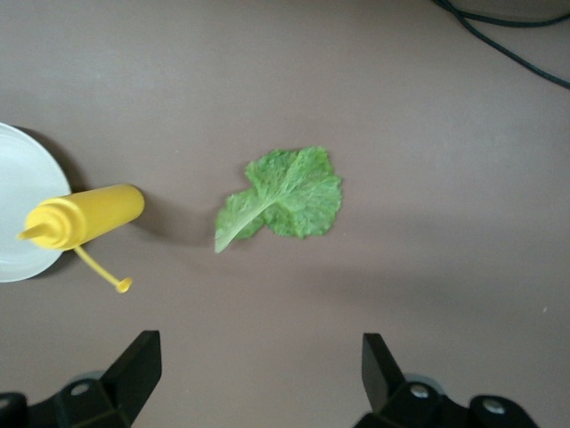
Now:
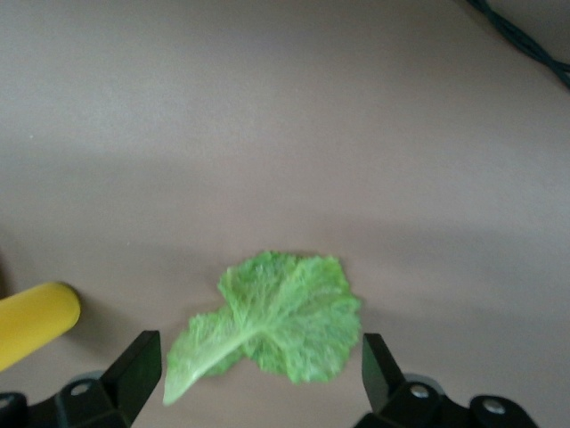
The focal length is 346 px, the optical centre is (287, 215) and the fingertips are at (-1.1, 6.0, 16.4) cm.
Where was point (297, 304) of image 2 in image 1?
[299, 181]
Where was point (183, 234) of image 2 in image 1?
[217, 141]
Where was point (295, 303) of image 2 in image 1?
[298, 180]
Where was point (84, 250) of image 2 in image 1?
[143, 159]
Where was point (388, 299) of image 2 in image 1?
[359, 177]
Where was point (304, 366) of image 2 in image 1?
[306, 225]
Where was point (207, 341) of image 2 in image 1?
[240, 210]
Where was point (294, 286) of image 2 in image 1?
[297, 167]
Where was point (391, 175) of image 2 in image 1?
[357, 92]
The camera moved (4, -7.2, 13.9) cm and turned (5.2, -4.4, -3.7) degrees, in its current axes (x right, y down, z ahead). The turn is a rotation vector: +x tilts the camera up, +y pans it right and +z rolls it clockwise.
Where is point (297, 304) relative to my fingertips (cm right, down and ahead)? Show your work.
Match in image 1: (299, 181)
Lens distortion: small
With the camera's turn undone = (299, 181) rotated by (-5.2, 4.4, 3.7) degrees = (327, 214)
Disparity in y = 214 - 304 = -90 px
Pixels from centre = 214 - 215 = -1 px
Depth = (focal length × move down - pixels from centre × move ahead) / disparity = (346 × (-7.2) - (-1) × 13.9) / (-90) = (-2491.2 - (-13.9)) / (-90) = -2477.3 / (-90) = 27.5 cm
Right of the camera = (x - centre x) × depth / focal length = (297 - 287) × 27.5 / 346 = 0.8 cm
Down from the camera = (y - centre y) × depth / focal length = (304 - 215) × 27.5 / 346 = 7.1 cm
From the fingertips = (right, down, depth) - fingertips = (0.8, 7.1, 27.5) - (-1.1, 6.0, 16.4) = (1.9, 1.1, 11.1) cm
Between the fingers? no
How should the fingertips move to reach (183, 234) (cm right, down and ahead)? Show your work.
Match in image 1: (217, 141)
Lens distortion: small
With the camera's turn undone = (217, 141) rotated by (-5.2, 4.4, 3.7) degrees = (249, 171)
Disparity in x = 249 - 183 = 66 px
Pixels from centre = 249 - 287 = -38 px
Depth = (focal length × move right - pixels from centre × move ahead) / disparity = (346 × 4 - (-38) × 13.9) / 66 = (1384 - (-528.2)) / 66 = 1912.2 / 66 = 29.0 cm
Right of the camera = (x - centre x) × depth / focal length = (183 - 287) × 29.0 / 346 = -8.7 cm
Down from the camera = (y - centre y) × depth / focal length = (234 - 215) × 29.0 / 346 = 1.6 cm
From the fingertips = (right, down, depth) - fingertips = (-8.7, 1.6, 29.0) - (-1.1, 6.0, 16.4) = (-7.6, -4.4, 12.6) cm
Between the fingers? no
